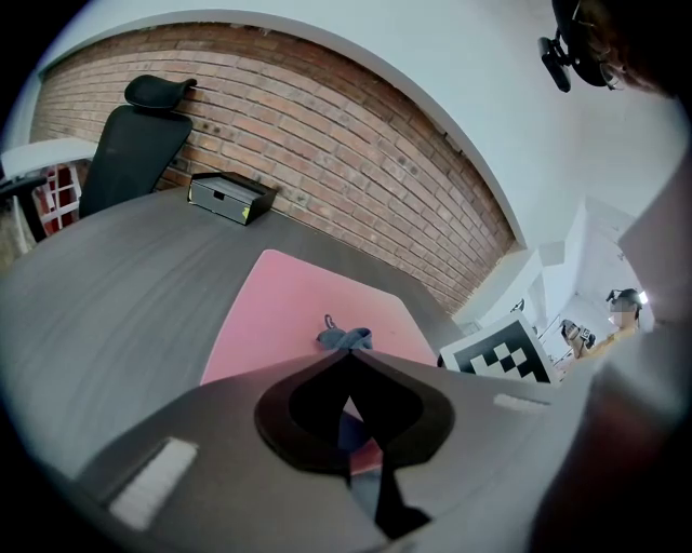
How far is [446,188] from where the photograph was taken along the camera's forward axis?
68.6 cm

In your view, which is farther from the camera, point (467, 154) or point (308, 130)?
point (467, 154)

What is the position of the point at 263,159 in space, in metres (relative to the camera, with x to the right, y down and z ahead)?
(-0.329, -0.438, 0.510)

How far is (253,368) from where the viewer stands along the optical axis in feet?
0.506

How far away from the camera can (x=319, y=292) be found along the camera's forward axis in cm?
34.3

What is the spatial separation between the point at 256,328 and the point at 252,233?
29.2cm

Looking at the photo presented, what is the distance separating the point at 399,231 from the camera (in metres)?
0.770

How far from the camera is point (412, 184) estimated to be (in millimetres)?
657

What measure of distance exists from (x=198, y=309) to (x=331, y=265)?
1.177ft

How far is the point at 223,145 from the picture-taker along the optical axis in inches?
17.34

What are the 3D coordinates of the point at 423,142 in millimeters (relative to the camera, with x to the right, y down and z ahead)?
(324, -572, 561)

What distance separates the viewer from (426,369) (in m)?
0.072

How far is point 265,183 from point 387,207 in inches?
20.82

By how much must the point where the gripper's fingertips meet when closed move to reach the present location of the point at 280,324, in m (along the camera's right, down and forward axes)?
(-0.109, 0.024, 0.116)

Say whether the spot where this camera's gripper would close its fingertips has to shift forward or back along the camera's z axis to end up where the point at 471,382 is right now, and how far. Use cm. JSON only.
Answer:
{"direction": "back", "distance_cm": 5.6}

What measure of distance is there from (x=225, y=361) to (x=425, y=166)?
0.893m

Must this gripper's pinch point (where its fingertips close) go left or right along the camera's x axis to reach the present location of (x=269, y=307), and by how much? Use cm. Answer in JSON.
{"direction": "left", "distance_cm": 13.3}

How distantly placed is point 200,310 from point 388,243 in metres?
0.765

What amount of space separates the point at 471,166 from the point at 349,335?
1.003m

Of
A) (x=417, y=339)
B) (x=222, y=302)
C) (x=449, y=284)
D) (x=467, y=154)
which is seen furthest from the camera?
(x=449, y=284)

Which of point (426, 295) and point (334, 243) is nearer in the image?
point (334, 243)

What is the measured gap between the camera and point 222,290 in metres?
0.211

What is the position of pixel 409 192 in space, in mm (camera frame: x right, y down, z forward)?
(275, -367, 676)

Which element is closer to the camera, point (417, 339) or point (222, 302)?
point (222, 302)

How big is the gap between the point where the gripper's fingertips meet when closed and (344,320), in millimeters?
205

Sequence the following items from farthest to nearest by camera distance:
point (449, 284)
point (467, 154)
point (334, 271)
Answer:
point (449, 284) → point (467, 154) → point (334, 271)

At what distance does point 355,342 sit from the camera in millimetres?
174
